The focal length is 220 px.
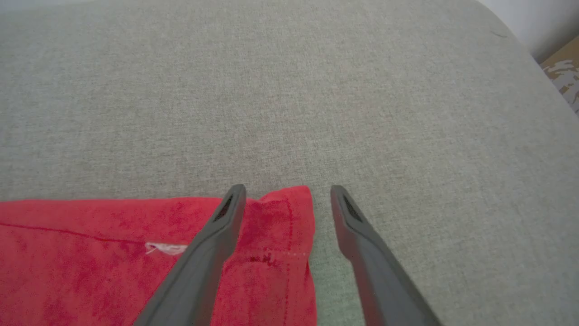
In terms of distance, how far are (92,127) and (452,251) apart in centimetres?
24.2

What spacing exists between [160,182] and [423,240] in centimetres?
16.1

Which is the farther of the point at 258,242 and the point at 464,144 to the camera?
the point at 464,144

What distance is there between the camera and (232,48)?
0.19m

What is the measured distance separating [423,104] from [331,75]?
3.03 inches

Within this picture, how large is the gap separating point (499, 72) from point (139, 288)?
33.2 centimetres

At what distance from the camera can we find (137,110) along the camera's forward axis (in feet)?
0.50

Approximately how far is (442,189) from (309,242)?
0.329 feet

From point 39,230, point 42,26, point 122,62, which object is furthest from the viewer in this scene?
point 42,26

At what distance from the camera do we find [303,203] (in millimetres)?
122

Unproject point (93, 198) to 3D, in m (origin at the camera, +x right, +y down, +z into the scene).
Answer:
(-0.111, 0.021, 0.125)

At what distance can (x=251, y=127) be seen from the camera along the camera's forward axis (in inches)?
6.01

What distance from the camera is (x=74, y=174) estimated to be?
0.426ft

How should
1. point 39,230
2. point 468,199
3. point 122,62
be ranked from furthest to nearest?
point 122,62 > point 468,199 > point 39,230

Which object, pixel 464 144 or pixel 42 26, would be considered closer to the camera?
pixel 464 144

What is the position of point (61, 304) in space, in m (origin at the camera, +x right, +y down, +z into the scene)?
(-0.106, 0.067, 0.098)

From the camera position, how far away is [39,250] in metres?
0.10

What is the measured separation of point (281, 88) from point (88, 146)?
0.13 m

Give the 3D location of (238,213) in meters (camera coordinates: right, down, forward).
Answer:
(-0.020, 0.021, 0.091)

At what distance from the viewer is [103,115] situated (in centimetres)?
14.9

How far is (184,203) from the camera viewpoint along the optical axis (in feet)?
0.39

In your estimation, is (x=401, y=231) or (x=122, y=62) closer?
(x=401, y=231)

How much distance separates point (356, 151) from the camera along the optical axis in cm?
15.2
